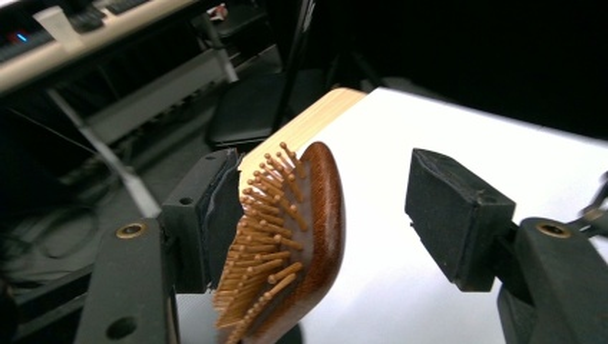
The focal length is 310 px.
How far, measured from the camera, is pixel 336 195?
0.413 ft

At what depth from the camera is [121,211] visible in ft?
4.745

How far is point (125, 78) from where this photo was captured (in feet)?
5.519

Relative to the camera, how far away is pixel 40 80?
797 mm

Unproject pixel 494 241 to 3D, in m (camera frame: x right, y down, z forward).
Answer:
(0.048, 0.017, 0.077)

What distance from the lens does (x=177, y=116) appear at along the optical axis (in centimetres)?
197.5

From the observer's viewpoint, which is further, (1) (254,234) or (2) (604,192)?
(2) (604,192)

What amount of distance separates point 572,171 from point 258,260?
0.376 m

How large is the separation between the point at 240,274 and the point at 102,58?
0.980 m

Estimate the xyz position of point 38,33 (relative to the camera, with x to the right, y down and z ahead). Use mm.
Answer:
(-990, -516, 1153)

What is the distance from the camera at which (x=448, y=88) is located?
1154mm

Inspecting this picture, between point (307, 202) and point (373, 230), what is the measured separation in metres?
0.232

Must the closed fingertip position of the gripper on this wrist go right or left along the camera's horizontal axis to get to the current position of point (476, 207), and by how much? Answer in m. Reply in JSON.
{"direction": "right", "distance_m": 0.032}

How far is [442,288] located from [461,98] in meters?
1.020

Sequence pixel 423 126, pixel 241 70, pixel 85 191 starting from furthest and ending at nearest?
pixel 241 70
pixel 85 191
pixel 423 126

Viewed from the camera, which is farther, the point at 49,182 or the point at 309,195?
the point at 49,182

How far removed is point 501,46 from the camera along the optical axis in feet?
2.974

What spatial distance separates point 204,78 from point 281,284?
167.8 centimetres

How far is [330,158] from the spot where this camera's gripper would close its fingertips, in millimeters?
32

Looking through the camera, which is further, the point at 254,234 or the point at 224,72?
the point at 224,72

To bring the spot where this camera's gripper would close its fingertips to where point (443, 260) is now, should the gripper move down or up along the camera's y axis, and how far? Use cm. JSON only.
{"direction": "down", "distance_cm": 2.3}

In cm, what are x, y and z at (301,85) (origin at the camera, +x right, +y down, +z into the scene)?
(-0.5, -28.9, 103.9)

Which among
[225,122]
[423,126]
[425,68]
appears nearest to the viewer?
[423,126]

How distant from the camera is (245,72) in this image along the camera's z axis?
2.170 meters

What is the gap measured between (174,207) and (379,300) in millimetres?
267

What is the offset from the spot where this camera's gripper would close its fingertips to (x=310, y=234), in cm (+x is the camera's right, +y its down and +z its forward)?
(-0.7, 2.3, 1.3)

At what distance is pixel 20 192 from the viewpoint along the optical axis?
53.25 inches
